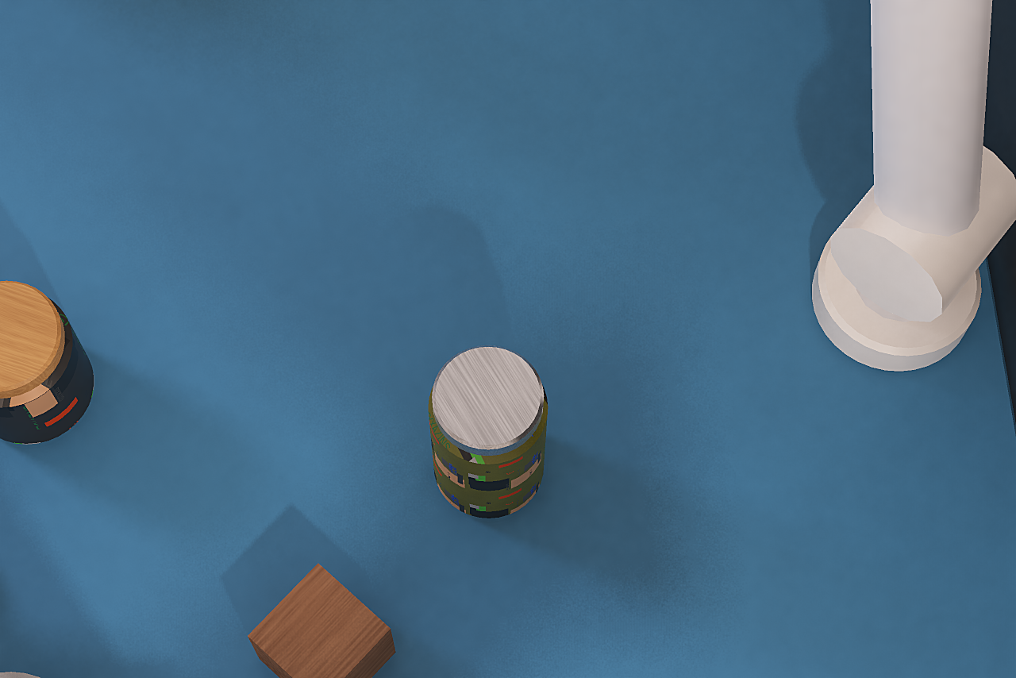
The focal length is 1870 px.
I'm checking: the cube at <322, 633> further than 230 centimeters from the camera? no
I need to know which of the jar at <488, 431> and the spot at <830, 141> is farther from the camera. That's the spot at <830, 141>.
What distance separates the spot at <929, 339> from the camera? The spot at <929, 339> sits about 122.0 centimeters away.
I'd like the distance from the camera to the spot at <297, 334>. The camera is 125.7 centimeters from the spot at <297, 334>.
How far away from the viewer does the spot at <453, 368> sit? Maybe 110.4 centimeters.
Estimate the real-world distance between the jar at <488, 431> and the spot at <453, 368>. Looks like 4.5 centimeters.
